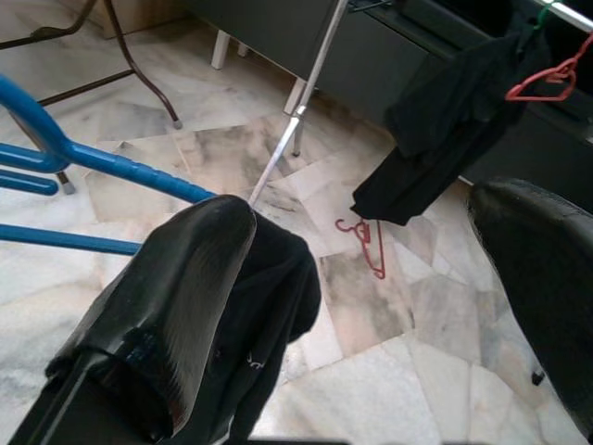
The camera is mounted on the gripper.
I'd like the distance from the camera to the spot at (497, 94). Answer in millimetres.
That's 819 mm.
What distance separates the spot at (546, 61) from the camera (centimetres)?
79.0 cm from the camera.
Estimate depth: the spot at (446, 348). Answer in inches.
About 41.6 in from the camera.
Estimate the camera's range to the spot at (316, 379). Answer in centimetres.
I'd say 86.6 cm.
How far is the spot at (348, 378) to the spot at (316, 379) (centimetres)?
About 8.6 cm, straight-line.
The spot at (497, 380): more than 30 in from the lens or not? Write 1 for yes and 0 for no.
1
